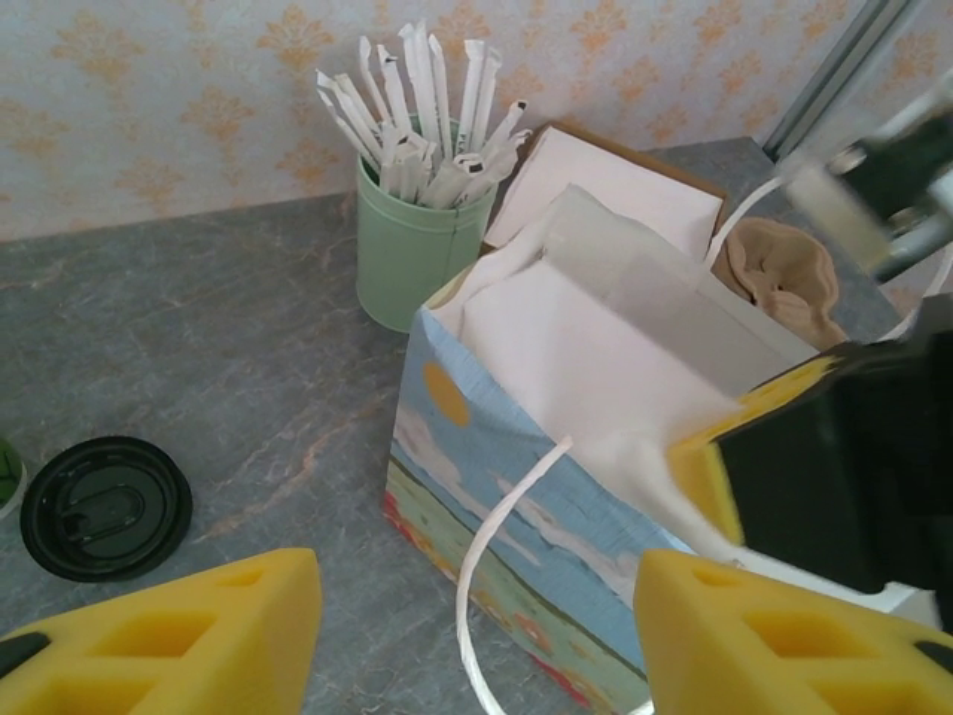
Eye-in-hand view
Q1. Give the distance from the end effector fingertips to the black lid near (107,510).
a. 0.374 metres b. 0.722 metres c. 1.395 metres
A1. a. 0.374 metres

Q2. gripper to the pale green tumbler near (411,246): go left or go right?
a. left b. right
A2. a. left

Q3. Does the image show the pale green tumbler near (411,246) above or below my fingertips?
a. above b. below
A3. a. above

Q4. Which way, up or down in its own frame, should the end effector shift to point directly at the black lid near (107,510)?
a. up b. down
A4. b. down

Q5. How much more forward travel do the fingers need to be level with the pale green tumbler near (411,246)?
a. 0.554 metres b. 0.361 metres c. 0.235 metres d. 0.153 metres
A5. b. 0.361 metres

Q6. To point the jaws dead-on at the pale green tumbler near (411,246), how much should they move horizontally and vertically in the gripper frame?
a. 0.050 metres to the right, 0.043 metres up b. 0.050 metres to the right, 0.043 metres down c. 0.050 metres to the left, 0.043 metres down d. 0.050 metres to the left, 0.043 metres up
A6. c. 0.050 metres to the left, 0.043 metres down

